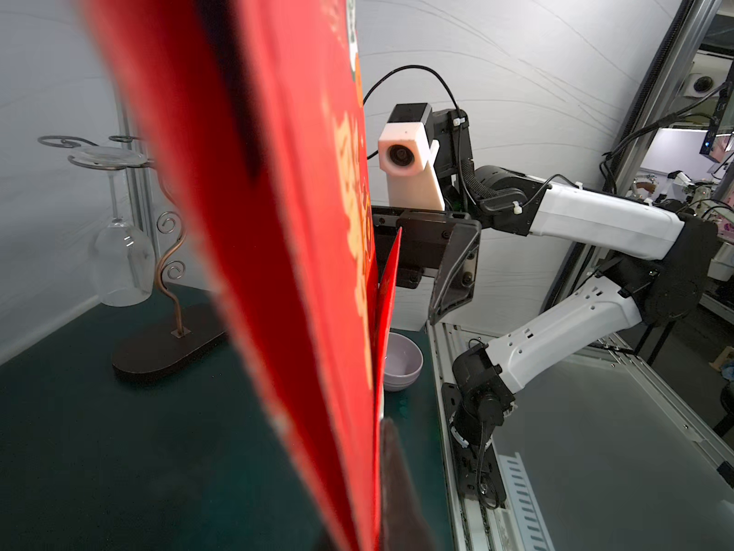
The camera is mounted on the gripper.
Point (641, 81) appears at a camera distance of 550 mm.
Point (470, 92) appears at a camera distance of 583 mm.
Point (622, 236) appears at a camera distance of 365 mm.
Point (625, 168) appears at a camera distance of 585 mm.
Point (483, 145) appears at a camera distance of 620 mm.
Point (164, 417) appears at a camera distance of 471 mm.
